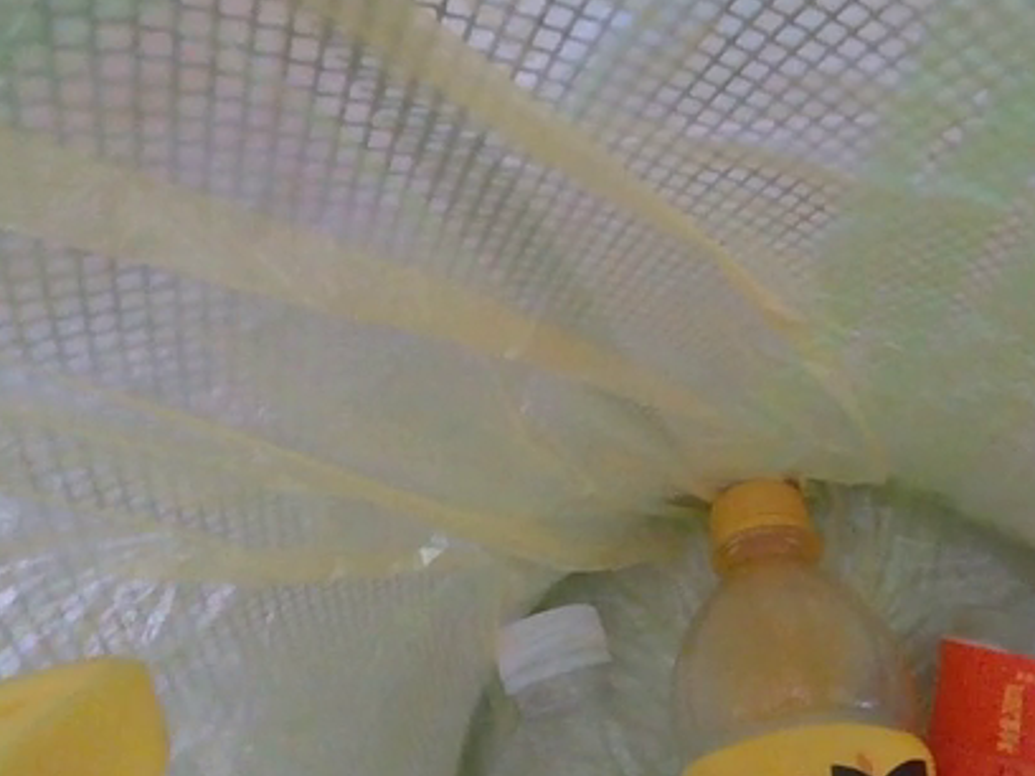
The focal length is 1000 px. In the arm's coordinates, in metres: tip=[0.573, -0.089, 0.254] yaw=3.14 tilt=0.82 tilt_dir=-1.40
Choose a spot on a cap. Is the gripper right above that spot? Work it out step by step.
Cap: pixel (549, 645)
Going straight down, the gripper lands at: (757, 699)
Error right in the picture ≈ -0.059 m
Error up in the picture ≈ 0.015 m
Picture right, in the arm's axes = (cos(yaw), sin(yaw)) = (cos(3.14), sin(3.14)) = (-1.000, 0.002)
Picture up, in the arm's axes = (-sin(yaw), cos(yaw)) = (-0.002, -1.000)
Move = error right · picture right + error up · picture up = -0.059 · (-1.000, 0.002) + 0.015 · (-0.002, -1.000) = (0.059, -0.015) m
New position = tip + move = (0.573, -0.089) + (0.059, -0.015) = (0.632, -0.104) m
Distance to move = √(0.059² + (-0.015)²) = 0.061 m
Lined up (within 0.02 m)? 0.061 ≥ 0.02, so no
